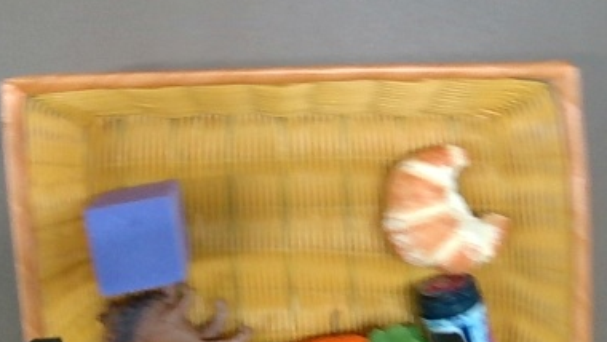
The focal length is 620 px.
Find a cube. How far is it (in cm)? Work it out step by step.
Position in the image: (136, 232)
Edge pixels: (128, 189), (148, 288)
Size in the image = sqrt((148 - 128)^2 + (288 - 189)^2) = 101 px
True size: about 7.1 cm
Distance = focal length * true size / size in the image = 620 * 7.1 / 101 = 43.6 cm
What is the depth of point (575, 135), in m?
0.43
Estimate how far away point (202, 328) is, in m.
0.49
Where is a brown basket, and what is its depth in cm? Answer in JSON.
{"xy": [278, 155], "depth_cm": 49.0}
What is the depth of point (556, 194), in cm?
45.3
